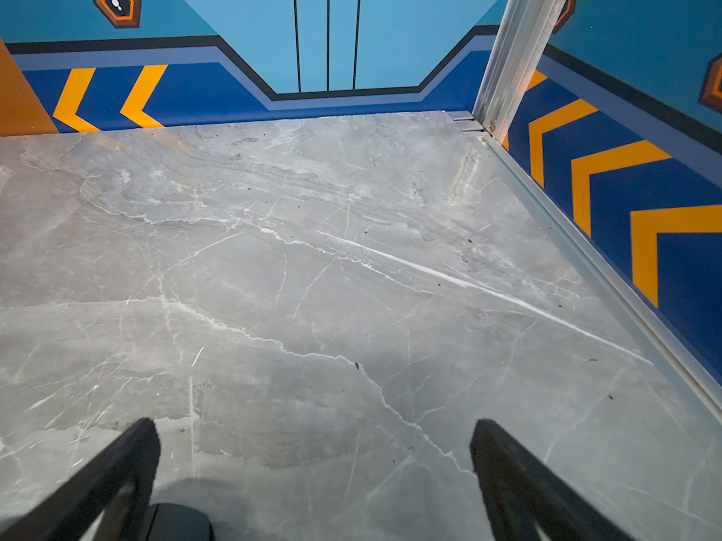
how far the spot at (654, 519) from the spot at (18, 33)
(A) 113.7 cm (B) 206.9 cm (C) 62.5 cm
C

Which one is farther, camera-wise: the spot at (654, 519) or the spot at (645, 118)?
(A) the spot at (645, 118) (B) the spot at (654, 519)
A

How far apart are the spot at (401, 525) and the spot at (645, 118) in real space, point to point?
(A) 35.2 cm (B) 21.5 cm
A

The spot at (18, 33) is how far from the camera?
(A) 28.0 cm (B) 71.8 cm (C) 44.8 cm (D) 115.1 cm
A

Let me know whether the spot at (401, 525) is farther from the camera than 7 cm.
(A) No (B) Yes
B

Along the viewing direction, how far away is the spot at (17, 146)?
(A) 19.7 cm (B) 29.8 cm (C) 13.0 cm (D) 8.6 cm
B

The spot at (253, 448): more than 26 cm from the lens or not?
(A) No (B) Yes
A

